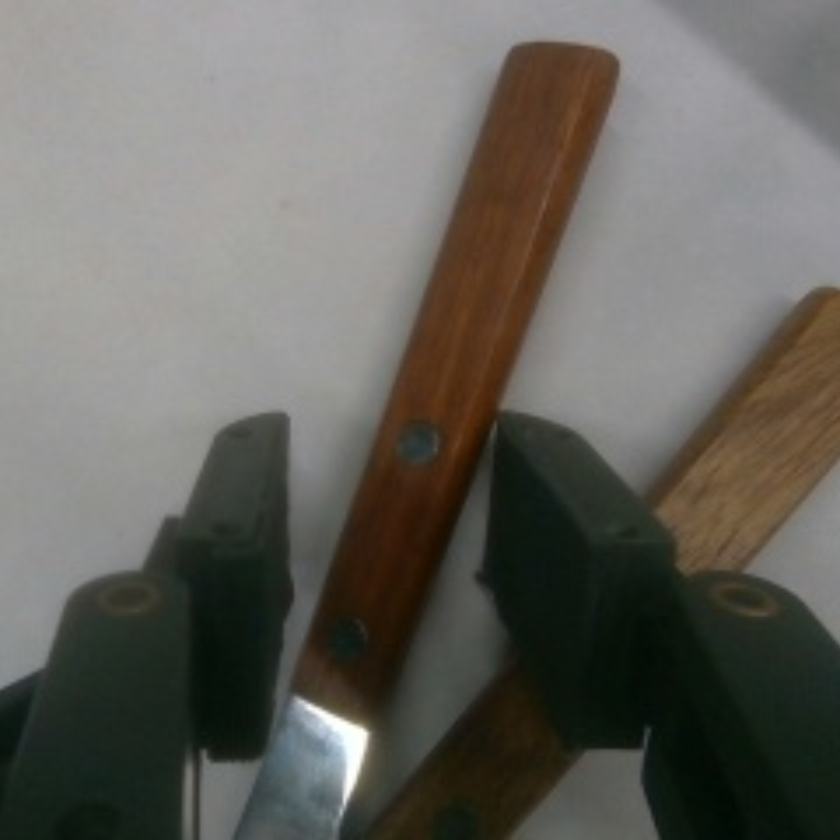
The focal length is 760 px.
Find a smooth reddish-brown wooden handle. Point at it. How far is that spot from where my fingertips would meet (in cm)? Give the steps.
Where the fingertips would meet: at (381, 464), depth ≈ 11.2 cm
Smooth reddish-brown wooden handle: at (554, 82), depth ≈ 10.7 cm
Ahead = object depth - fingertip depth = 10.7 - 11.2 = -0.5 cm
Right of the fingertips ≈ 2.4 cm
Down from the fingertips ≈ -5.4 cm
Straight-line distance = √(ahead² + right² + down²) = √((-0.5)² + 2.4² + (-5.4)²) = 5.9 cm
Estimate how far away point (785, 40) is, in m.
0.12
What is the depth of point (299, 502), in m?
0.12
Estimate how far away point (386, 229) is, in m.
0.12
